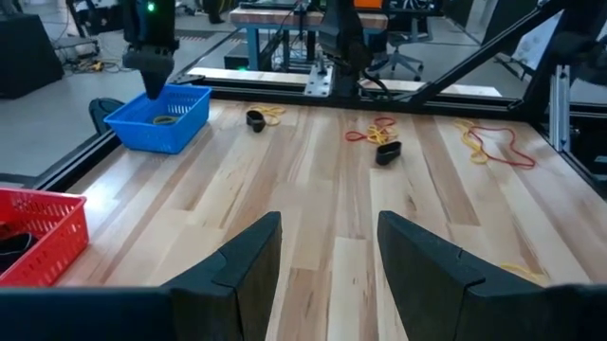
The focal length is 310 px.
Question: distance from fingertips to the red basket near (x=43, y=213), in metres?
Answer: Approximately 0.370 m

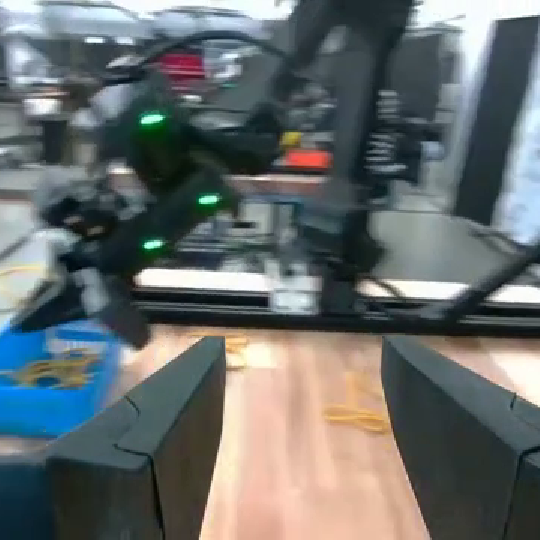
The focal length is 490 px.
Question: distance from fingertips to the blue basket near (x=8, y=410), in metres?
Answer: Approximately 0.360 m

